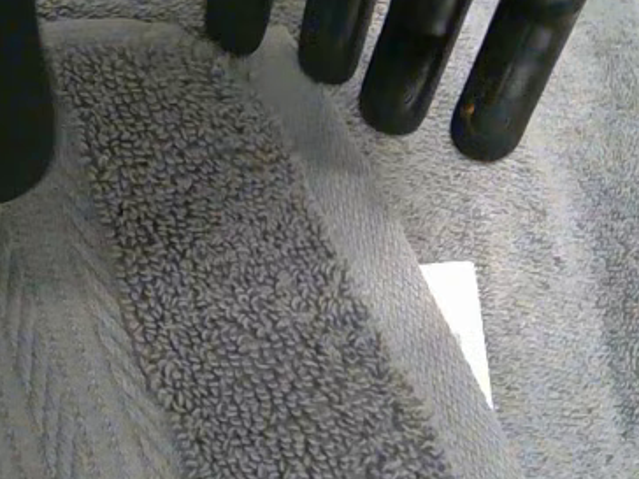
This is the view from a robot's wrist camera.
Looking at the point at [125, 2] and the point at [638, 153], the camera sits closer to the point at [125, 2].
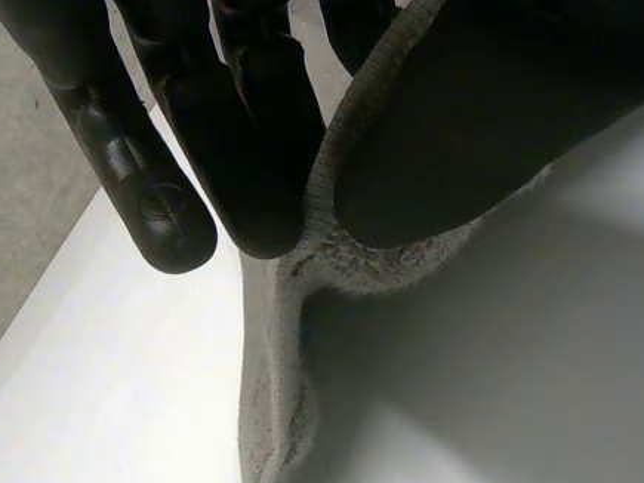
Looking at the point at [25, 279] and the point at [170, 430], the camera sits closer to the point at [170, 430].
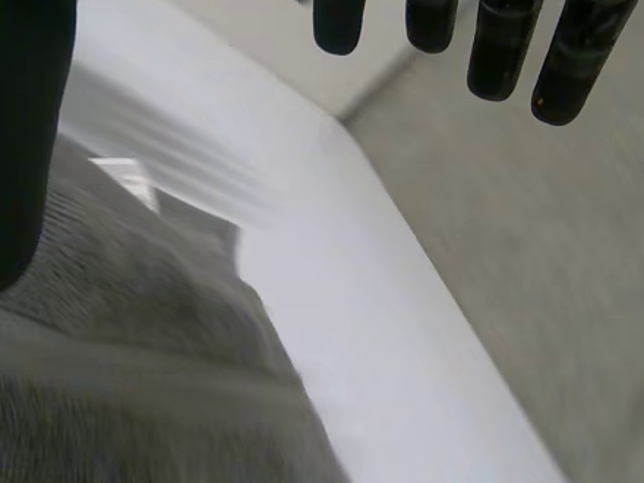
Looking at the point at [606, 476] and the point at [483, 177], the camera sits closer to the point at [606, 476].
